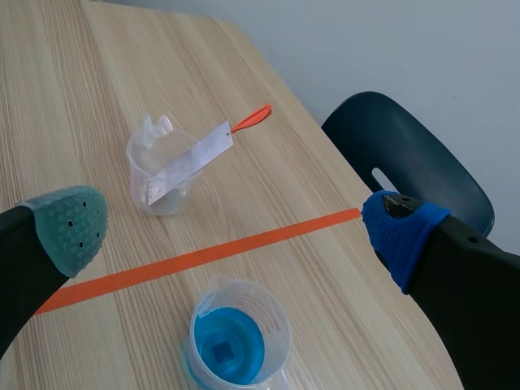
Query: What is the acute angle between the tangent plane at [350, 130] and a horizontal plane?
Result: 75 deg
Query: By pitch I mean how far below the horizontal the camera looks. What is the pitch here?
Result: 46 deg
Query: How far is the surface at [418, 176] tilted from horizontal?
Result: 60 deg
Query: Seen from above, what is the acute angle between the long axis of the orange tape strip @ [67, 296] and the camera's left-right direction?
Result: 28 deg
